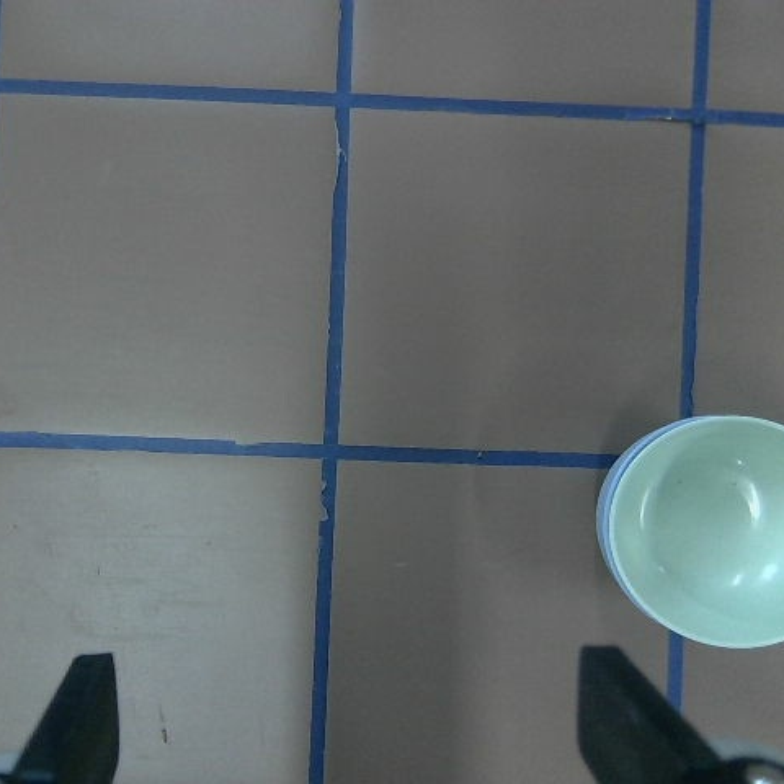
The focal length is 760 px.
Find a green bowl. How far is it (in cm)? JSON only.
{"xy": [701, 498], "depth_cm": 50.3}
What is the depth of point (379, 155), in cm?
51.6
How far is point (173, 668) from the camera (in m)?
0.512
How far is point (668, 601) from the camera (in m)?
0.478
